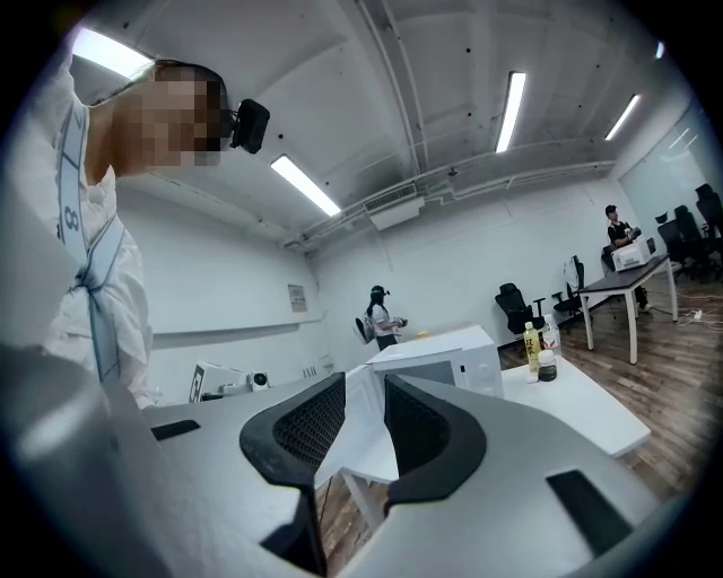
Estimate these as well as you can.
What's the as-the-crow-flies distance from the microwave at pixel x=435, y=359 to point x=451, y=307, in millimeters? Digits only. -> 2711
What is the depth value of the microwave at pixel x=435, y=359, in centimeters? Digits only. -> 49.4
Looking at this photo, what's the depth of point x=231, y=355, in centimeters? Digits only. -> 177.0
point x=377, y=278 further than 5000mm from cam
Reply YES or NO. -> NO.
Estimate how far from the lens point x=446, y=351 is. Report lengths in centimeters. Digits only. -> 47.7
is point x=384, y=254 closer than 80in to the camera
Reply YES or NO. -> NO.
